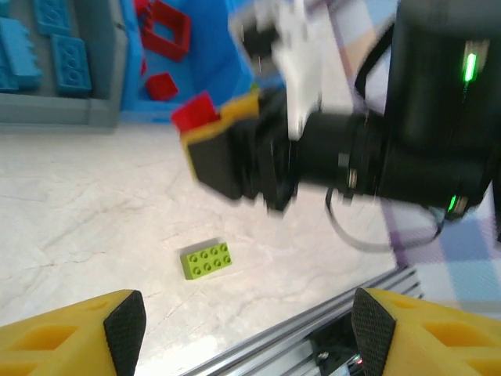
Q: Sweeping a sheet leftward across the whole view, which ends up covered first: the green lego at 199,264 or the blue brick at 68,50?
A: The green lego.
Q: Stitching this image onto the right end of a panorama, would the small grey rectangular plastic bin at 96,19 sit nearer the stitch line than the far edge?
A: Yes.
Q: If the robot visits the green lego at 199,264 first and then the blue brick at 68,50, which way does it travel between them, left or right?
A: Left.
